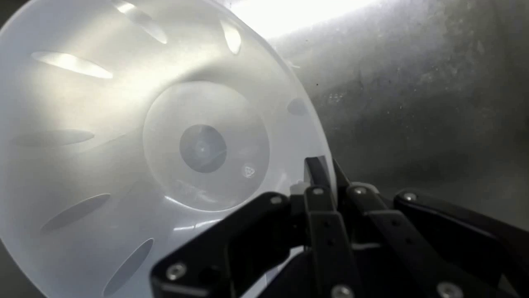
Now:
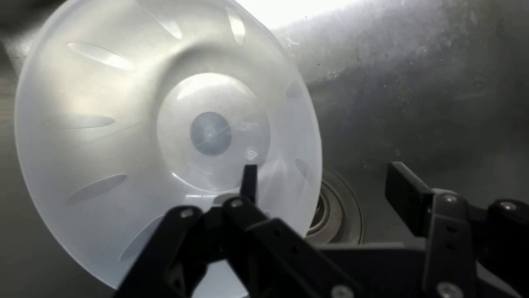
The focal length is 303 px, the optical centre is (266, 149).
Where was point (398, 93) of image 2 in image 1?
[401, 120]
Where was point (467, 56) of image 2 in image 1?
[473, 84]
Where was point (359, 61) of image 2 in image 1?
[361, 86]
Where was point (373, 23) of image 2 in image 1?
[377, 48]
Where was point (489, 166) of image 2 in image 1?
[494, 198]
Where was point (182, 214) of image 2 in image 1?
on the gripper
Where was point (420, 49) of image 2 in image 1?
[424, 76]
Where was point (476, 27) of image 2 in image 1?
[482, 55]
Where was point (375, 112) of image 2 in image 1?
[377, 139]
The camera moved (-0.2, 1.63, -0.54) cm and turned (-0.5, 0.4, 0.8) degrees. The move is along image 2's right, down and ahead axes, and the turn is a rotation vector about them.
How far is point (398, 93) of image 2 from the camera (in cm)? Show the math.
Same point in image 1: (401, 120)
Lens distortion: small
Without the rotation = (401, 120) rotated by (0.5, -0.4, -0.8) degrees = (398, 116)
Parallax in y = 116 − 93 = 23 px
Pixels from centre = 116 − 149 = -33 px
Depth = (focal length × move down − pixels from centre × move ahead) / parallax = (303 × 1.63 − (-33) × (-0.54)) / 23 = (493.89 − 17.82) / 23 = 476.07 / 23 = 20.7 cm
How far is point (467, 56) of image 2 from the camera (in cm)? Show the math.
Same point in image 1: (473, 84)
Lens distortion: small
Without the rotation = (473, 84) rotated by (0.5, -0.4, -0.8) degrees = (469, 79)
Parallax in y = 79 − 56 = 23 px
Pixels from centre = 79 − 149 = -70 px
Depth = (focal length × move down − pixels from centre × move ahead) / parallax = (303 × 1.63 − (-70) × (-0.54)) / 23 = (493.89 − 37.8) / 23 = 456.09 / 23 = 19.8 cm
